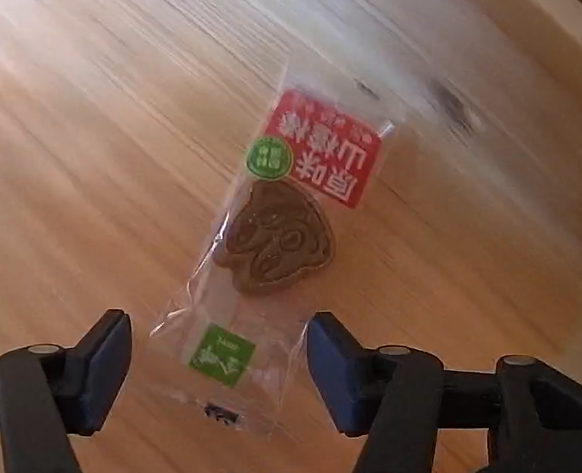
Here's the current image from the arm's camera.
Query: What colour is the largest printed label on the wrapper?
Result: Red with white writing
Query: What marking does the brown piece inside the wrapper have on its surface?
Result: It has a raised, moulded design of curved outlines and rounded shapes.
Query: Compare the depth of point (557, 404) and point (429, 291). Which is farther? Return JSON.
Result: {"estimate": "point (429, 291)"}
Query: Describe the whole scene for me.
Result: A small packaged item lies on a wooden surface, seen from above. Its see-through wrapper has printed labels and holds a single moulded piece. Parts of a gripper reach in along the bottom of the view.
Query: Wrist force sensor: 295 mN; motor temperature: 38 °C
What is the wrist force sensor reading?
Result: The wrist force sensor reads 295 mN.
